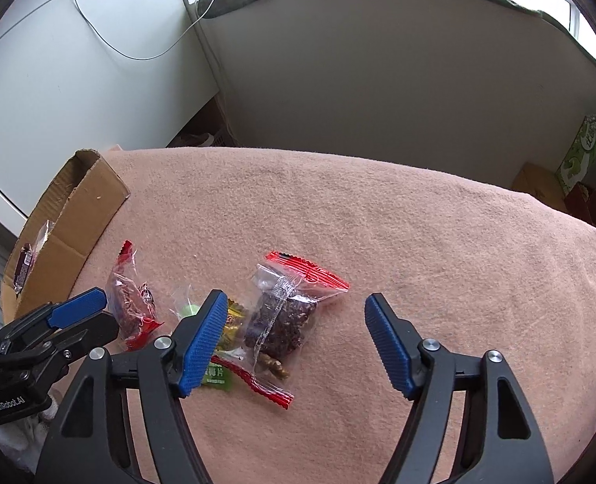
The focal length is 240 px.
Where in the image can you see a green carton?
[582,157]

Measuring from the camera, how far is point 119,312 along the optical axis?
126 millimetres

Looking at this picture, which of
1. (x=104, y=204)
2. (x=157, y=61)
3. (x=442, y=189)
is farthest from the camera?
(x=157, y=61)

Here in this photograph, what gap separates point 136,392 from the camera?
0.410ft

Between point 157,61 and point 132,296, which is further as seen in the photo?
point 157,61

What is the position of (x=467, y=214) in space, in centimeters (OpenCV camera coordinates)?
(12.7, -1.9, 14.9)

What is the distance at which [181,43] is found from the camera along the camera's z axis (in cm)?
42.1

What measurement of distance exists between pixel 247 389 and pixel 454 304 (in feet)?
0.446

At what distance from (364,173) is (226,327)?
151mm

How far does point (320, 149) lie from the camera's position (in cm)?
72.6

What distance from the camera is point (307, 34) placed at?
40.4cm

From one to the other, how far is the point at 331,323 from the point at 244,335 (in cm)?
5.0

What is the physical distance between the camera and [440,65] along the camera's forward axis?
358 millimetres

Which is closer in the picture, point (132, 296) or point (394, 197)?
point (132, 296)

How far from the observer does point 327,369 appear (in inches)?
4.84

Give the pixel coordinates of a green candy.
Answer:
[190, 310]

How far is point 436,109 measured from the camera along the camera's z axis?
1.511 ft

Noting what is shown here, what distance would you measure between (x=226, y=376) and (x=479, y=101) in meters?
0.684

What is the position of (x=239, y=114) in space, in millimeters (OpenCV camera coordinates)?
(-189, -416, 697)
